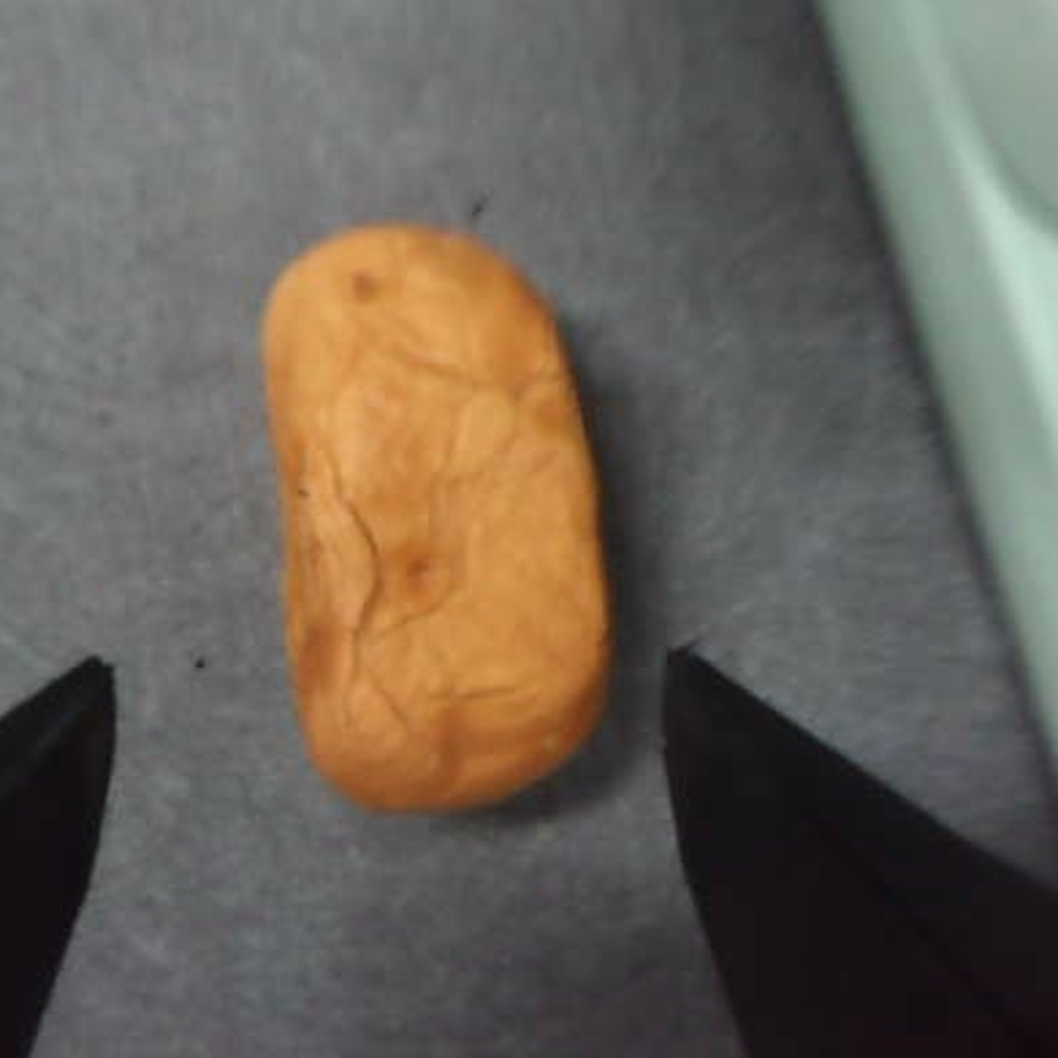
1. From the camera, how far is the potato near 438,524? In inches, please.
6.9 inches
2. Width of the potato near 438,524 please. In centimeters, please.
4.6 centimeters
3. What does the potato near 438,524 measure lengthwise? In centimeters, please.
8.9 centimeters
